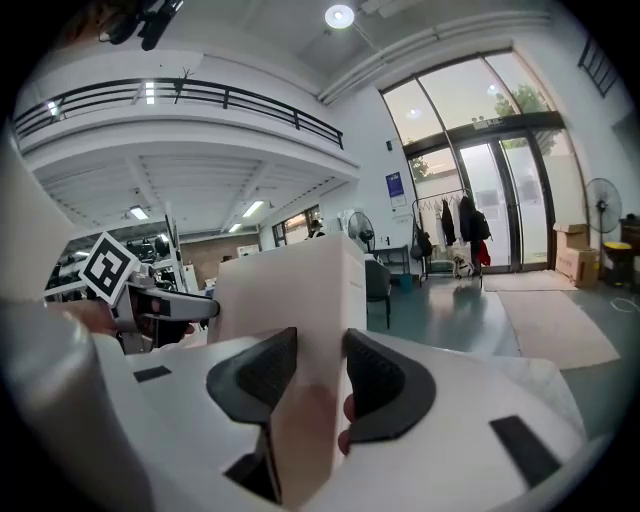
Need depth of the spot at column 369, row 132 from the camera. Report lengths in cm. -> 267.6 cm
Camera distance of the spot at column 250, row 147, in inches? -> 58.6 in
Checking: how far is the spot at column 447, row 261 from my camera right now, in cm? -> 227.2 cm
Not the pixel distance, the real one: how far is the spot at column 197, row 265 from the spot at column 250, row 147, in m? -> 5.225 m
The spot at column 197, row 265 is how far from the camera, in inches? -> 183.4 in
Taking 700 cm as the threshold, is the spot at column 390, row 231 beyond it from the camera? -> No
